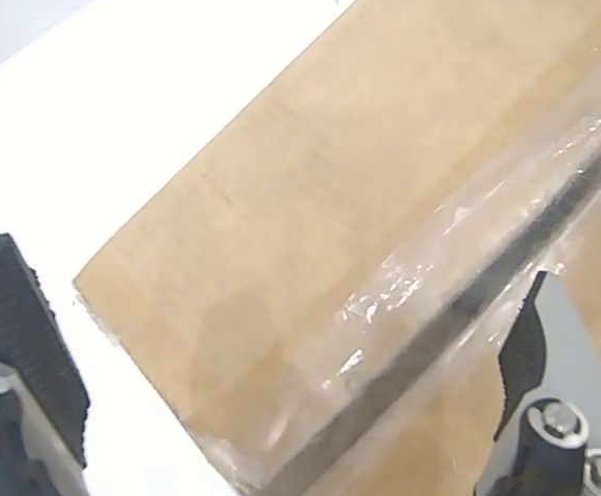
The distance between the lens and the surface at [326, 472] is 7.0 inches.
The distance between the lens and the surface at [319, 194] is 8.0 inches.
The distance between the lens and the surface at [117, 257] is 8.3 inches.
